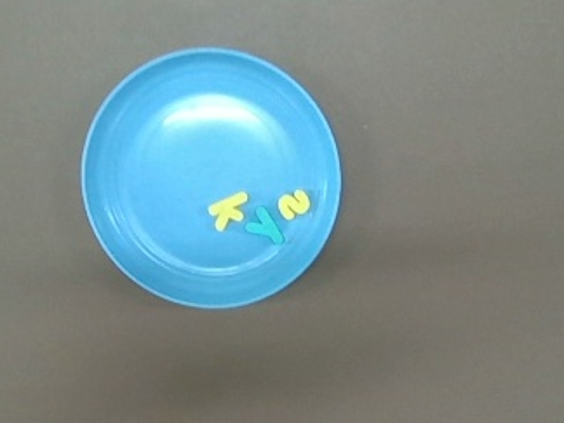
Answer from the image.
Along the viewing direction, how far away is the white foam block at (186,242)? I don't see any white foam block in this image.
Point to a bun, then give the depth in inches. I can't spot any bun.
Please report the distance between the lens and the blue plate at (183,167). Looks like 21.2 in.
